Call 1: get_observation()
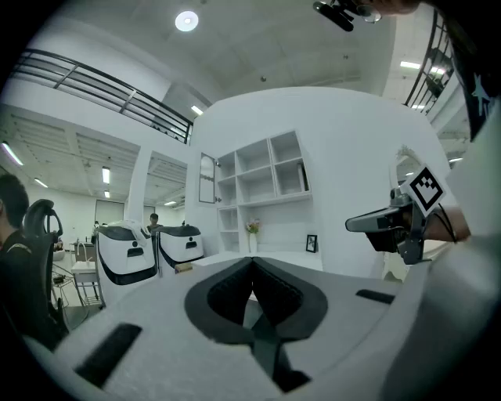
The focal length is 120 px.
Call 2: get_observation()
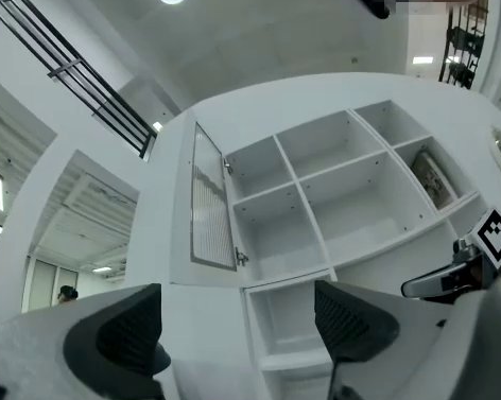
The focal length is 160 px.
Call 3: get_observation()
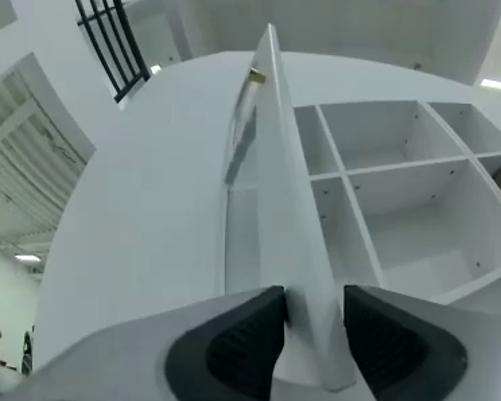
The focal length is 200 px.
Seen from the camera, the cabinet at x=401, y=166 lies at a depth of 39cm.
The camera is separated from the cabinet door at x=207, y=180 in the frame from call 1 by 124cm.
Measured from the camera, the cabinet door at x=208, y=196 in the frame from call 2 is 48cm away.
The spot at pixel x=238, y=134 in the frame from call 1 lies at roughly 166cm from the camera.
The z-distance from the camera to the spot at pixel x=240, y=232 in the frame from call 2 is 63cm.
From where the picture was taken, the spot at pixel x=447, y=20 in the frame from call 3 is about 211cm away.
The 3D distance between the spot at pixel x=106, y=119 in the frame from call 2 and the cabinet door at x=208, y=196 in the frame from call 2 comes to 215cm.
